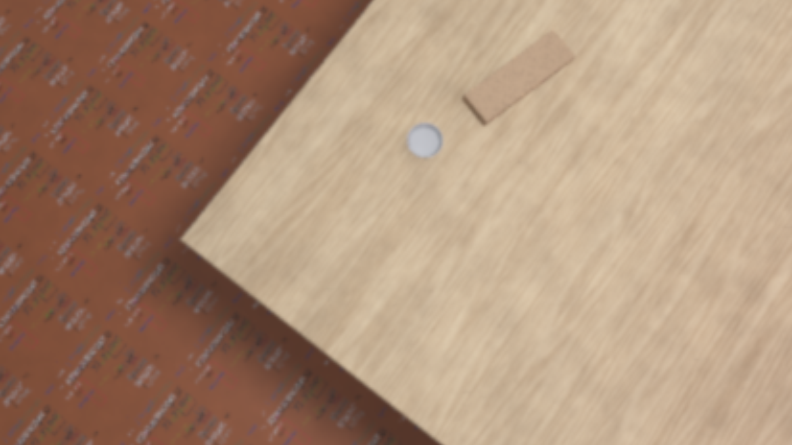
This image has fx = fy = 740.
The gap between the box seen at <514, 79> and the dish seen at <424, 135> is 2.2 inches.
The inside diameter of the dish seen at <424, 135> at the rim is 1.9 inches.
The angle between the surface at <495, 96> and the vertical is 89°.
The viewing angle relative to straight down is 9°.
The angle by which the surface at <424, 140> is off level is 0°.
